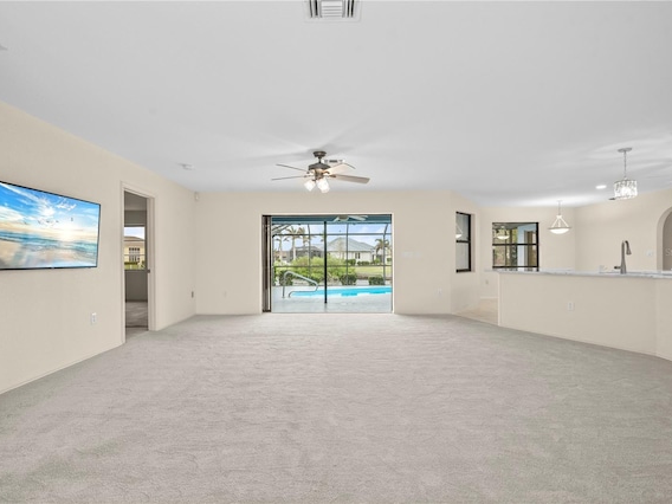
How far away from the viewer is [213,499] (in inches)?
71.9

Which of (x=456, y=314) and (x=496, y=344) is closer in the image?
(x=496, y=344)

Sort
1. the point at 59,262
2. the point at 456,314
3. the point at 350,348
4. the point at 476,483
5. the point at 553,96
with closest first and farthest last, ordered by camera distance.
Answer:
the point at 476,483, the point at 553,96, the point at 59,262, the point at 350,348, the point at 456,314

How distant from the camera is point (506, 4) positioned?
2.01m

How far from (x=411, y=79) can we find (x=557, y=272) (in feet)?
13.4

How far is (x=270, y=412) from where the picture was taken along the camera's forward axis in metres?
2.81

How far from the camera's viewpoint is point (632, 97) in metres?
3.20

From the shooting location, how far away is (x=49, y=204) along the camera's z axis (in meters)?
3.53

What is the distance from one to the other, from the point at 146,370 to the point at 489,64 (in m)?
4.07

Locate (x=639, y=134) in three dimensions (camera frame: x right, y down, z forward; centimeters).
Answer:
(327, -127, 415)

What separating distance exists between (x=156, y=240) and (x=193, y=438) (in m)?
4.20

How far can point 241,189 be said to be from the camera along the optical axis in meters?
7.28

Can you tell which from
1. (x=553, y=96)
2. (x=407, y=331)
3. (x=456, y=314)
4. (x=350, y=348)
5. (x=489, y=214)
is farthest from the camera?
(x=489, y=214)

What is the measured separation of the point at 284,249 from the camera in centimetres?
1177

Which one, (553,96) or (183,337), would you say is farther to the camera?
(183,337)

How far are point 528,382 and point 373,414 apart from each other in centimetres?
162

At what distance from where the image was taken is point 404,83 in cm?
290

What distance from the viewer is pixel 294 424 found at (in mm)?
2624

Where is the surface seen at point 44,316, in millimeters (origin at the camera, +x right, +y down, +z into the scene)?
(-2843, 628, 3641)

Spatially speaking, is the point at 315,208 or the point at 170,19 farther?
the point at 315,208

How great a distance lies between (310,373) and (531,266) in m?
8.90

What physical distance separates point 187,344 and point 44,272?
6.16 ft

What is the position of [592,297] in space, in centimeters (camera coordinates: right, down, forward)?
(340, 60, 511)
